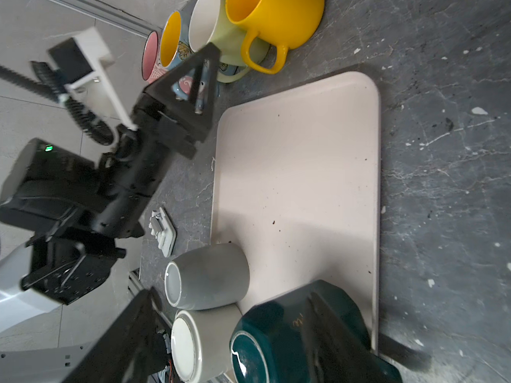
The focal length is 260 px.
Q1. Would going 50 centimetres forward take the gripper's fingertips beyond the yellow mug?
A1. Yes.

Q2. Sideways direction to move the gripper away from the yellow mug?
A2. Left.

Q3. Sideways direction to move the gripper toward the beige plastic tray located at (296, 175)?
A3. Right.

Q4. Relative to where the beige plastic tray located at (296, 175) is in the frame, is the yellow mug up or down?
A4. Up.

